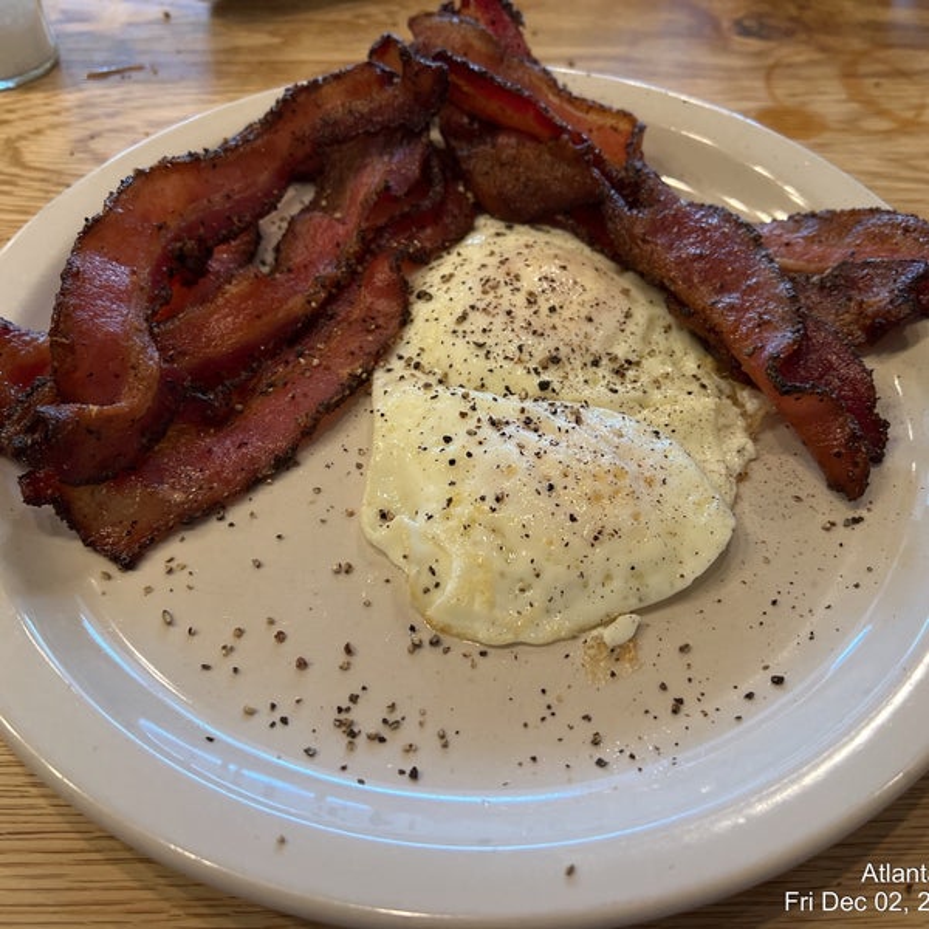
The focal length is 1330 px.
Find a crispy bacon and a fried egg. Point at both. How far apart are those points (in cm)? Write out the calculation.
Crispy bacon: pixel (265, 397), depth ≈ 38.2 cm
Fried egg: pixel (547, 442), depth ≈ 36.1 cm
Difference across the image ≈ 8.1 cm
Depth difference = 38.2 - 36.1 = 2.1 cm
Total distance = sqrt(difference across the image^2 + depth difference^2) = sqrt(8.1^2 + 2.1^2) = 8.4 cm
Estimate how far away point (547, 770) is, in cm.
32.1
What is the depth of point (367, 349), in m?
0.391
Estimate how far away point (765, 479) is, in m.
0.374
